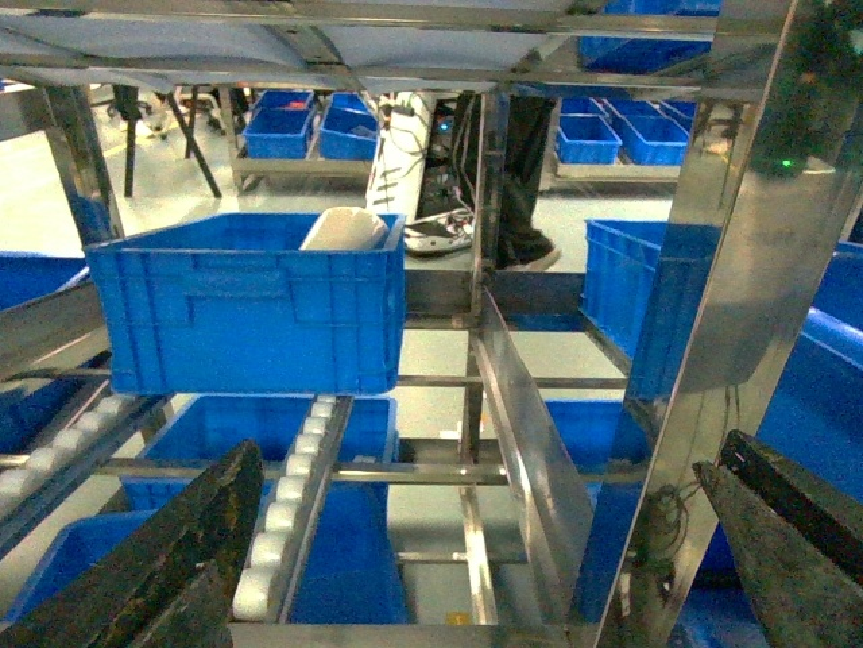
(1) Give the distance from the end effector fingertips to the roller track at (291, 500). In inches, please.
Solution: About 15.3 inches.
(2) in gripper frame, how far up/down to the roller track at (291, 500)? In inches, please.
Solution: 10.8 inches down.
